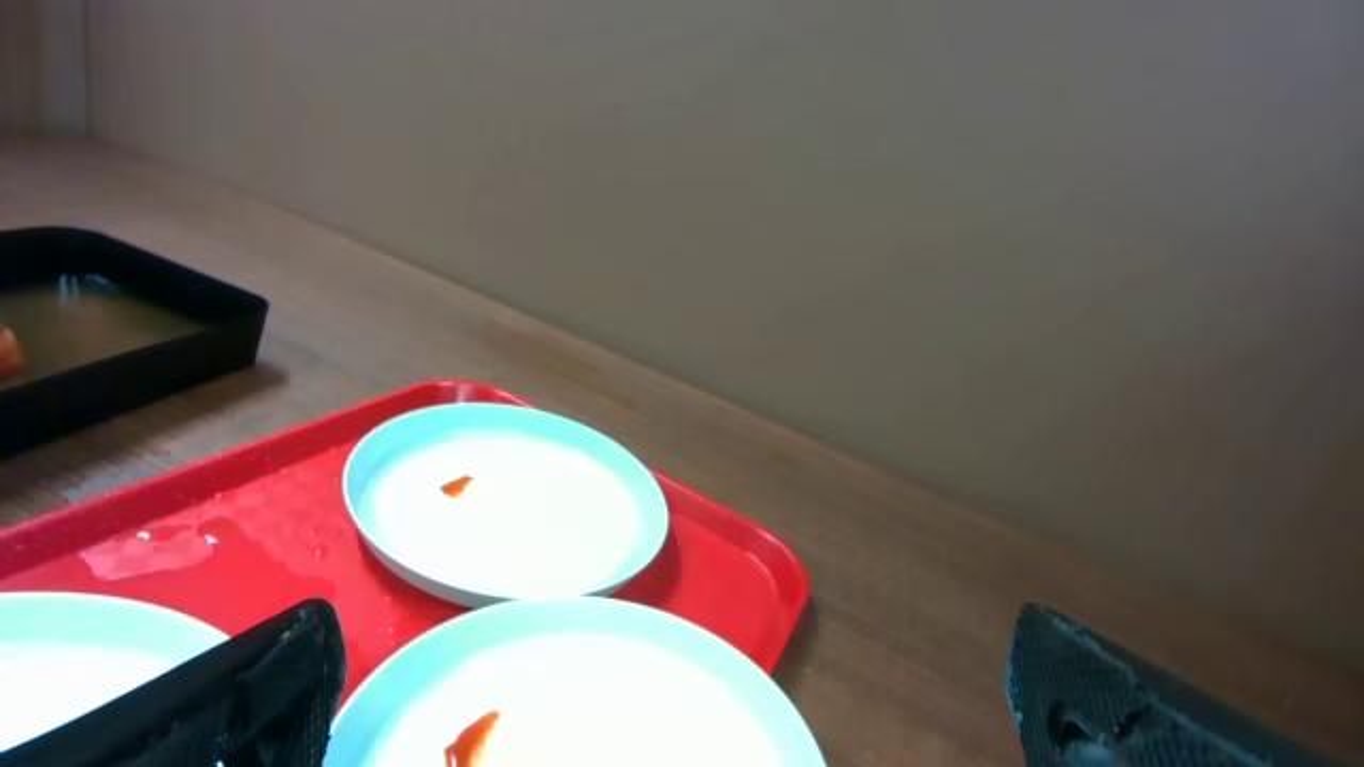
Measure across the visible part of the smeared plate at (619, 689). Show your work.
Physical size: about 17.2 cm
Opposite edges: (363, 682), (772, 682)
Apparent size = 772 - 363 = 409 px
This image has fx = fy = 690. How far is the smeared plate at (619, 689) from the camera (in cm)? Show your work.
Depth = focal length * physical size / apparent size = 690 * 17.2 / 409 = 29.0 cm
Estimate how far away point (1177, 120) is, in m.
0.486
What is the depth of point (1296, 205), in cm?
47.7
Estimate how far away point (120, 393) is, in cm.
38.7
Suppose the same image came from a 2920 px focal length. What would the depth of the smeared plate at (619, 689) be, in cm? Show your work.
Depth = focal length * physical size / apparent size = 2920 * 17.2 / 409 = 122.8 cm
